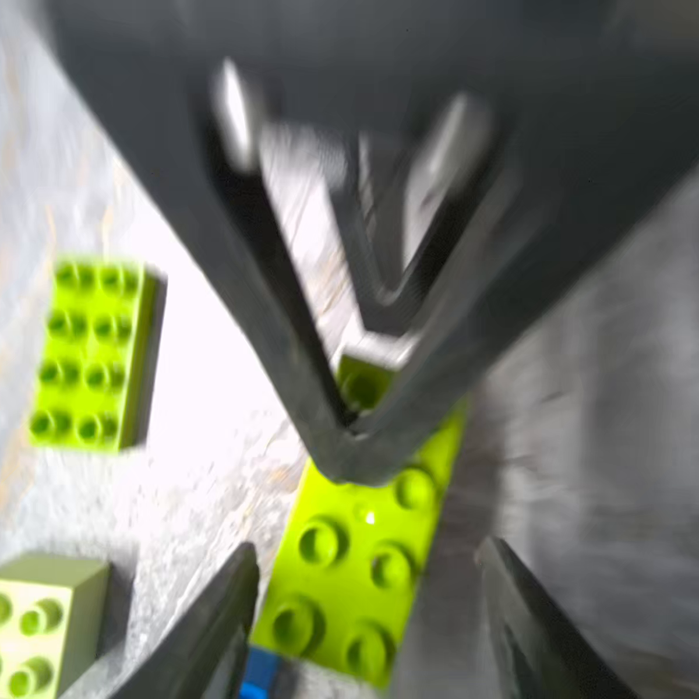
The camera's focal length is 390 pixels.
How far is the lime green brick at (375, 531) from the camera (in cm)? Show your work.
Physical span ≈ 3.3 cm
Opposite edges: (293, 506), (429, 549)
Apparent span = √((429 - 293)² + (549 - 506)²) = 143 px
Distance from the camera = focal length × physical span / apparent span = 390 × 3.3 / 143 = 9.0 cm
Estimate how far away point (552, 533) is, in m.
0.147
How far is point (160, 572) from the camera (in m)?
0.142
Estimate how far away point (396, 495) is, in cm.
9.2
